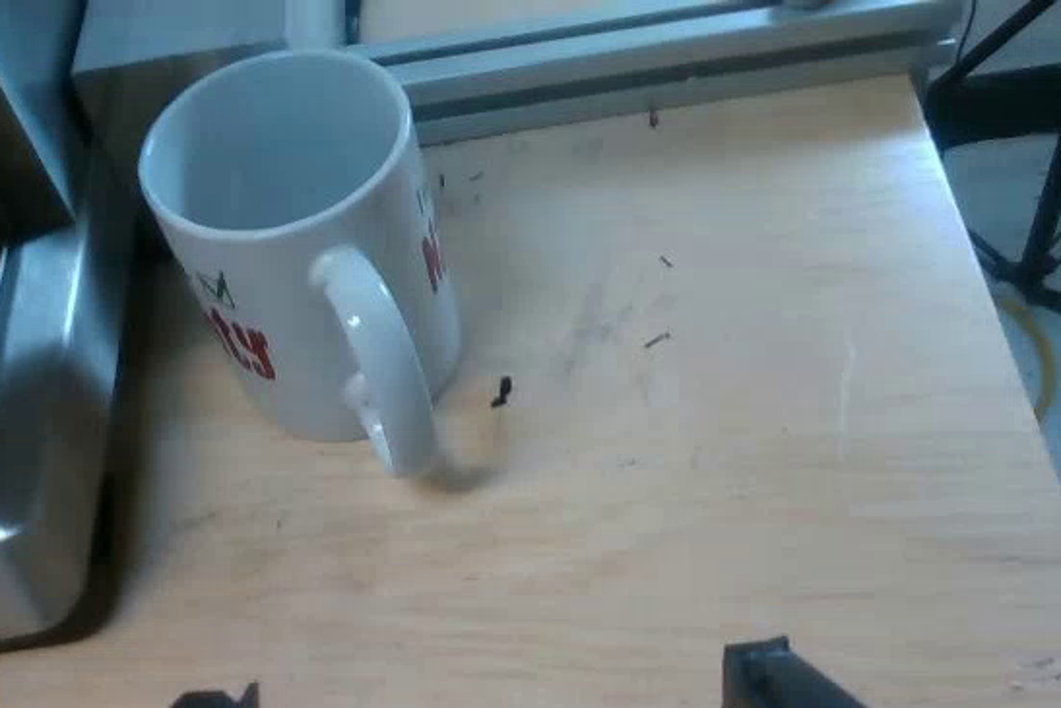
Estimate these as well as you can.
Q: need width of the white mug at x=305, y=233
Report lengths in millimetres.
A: Approximately 76 millimetres.
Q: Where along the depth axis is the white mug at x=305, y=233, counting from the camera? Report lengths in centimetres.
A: Around 32.0 centimetres.
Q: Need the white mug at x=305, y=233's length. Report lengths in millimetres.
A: I'd put the white mug at x=305, y=233 at 121 millimetres.
